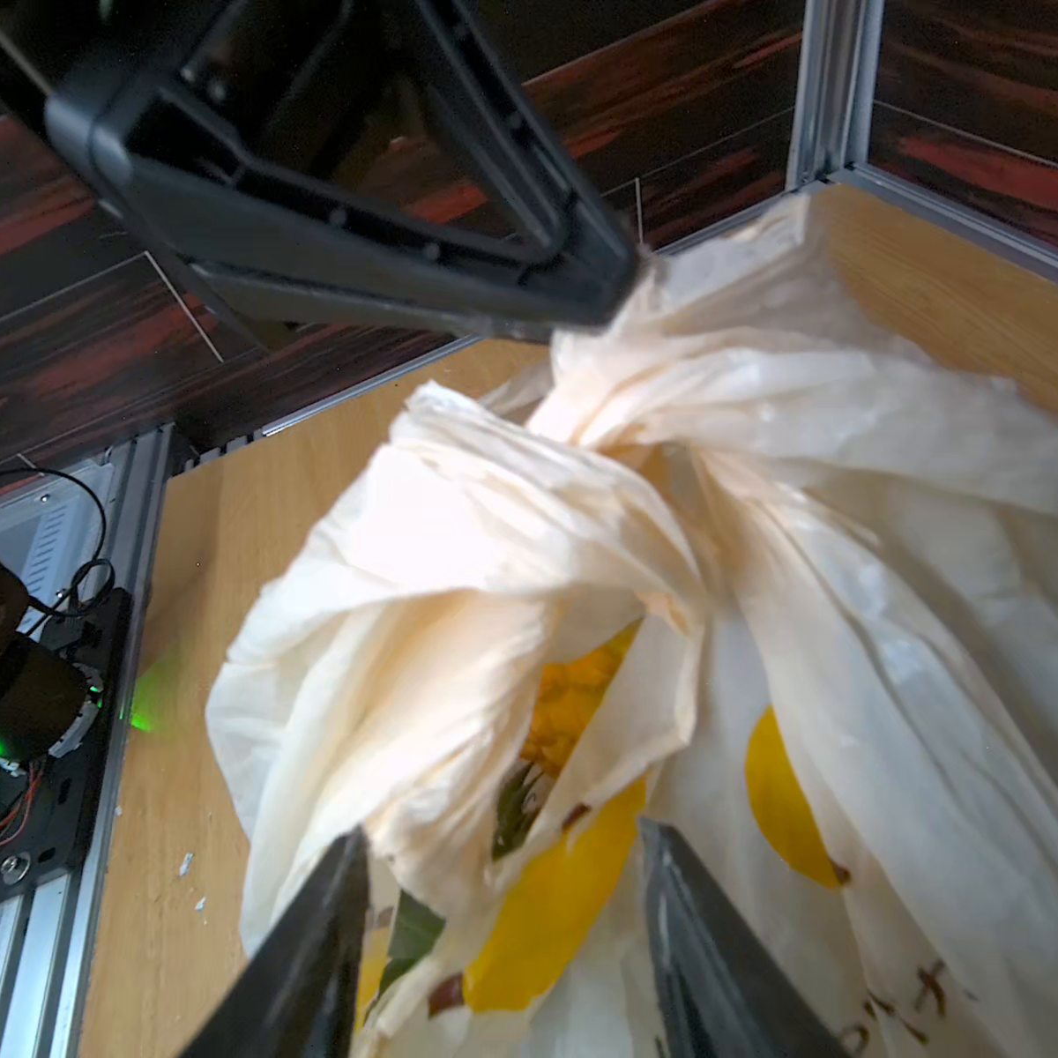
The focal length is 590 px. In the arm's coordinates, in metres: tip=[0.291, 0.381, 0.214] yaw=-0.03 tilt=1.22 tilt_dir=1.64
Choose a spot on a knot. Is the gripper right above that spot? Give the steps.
Knot: pixel (603, 430)
Spot straight below the gripper: (615, 1013)
Gap right in the picture: about 0.028 m (as if seen from straight overhead; perspective puts the point's pixel left of the landing spot)
Gap up in the picture: about 0.044 m
Picture right, in the arm's axes = (cos(yaw), sin(yaw)) = (cos(-0.03), sin(-0.03)) = (1.000, -0.030)
Picture up, in the arm's axes = (-sin(yaw), cos(yaw)) = (0.030, 1.000)
Move = gap right * picture right + gap up * picture up = 0.028 * (1.000, -0.030) + 0.044 * (0.030, 1.000) = (0.029, 0.043) m
New position = tip + move = (0.291, 0.381) + (0.029, 0.043) = (0.320, 0.424) m
Distance to move = sqrt(0.029^2 + 0.043^2) = 0.052 m
Lined up (within 0.02 m)? 0.052 >= 0.02, so no
